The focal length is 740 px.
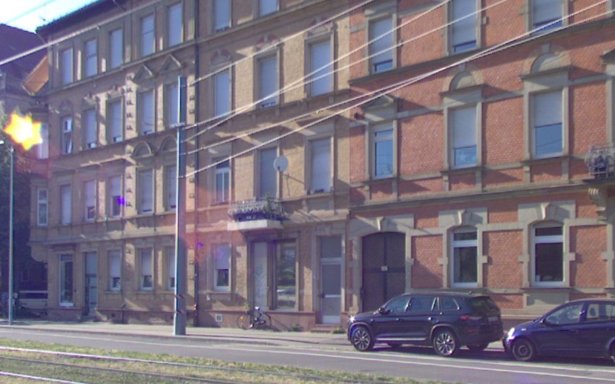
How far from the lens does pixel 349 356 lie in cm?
2056

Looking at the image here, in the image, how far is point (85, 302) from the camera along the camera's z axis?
38268 millimetres

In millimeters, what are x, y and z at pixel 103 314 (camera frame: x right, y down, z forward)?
(-10354, 5997, 36664)

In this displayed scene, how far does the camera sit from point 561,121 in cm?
2297

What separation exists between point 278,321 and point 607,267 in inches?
500

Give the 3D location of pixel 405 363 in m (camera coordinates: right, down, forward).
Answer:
(2.43, 4.15, 18.16)

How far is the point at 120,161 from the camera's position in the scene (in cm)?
3693

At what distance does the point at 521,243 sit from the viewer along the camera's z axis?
75.6 feet

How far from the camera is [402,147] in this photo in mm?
26307

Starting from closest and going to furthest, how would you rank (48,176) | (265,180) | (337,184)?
(337,184)
(265,180)
(48,176)

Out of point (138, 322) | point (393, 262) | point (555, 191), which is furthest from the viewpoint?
point (138, 322)

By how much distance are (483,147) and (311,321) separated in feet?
29.5

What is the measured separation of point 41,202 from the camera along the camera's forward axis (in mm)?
42500

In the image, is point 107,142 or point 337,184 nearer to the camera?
point 337,184

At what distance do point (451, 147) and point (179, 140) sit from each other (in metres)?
10.3

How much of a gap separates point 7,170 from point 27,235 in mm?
3922

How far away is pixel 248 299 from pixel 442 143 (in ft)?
34.0

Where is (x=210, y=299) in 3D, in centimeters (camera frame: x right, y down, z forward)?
(-423, 453, 3177)

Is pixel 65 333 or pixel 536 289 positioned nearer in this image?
pixel 536 289

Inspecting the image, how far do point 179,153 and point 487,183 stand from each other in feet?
38.3

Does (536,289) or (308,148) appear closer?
(536,289)

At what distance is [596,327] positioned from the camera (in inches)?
672

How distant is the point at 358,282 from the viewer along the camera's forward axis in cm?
2691
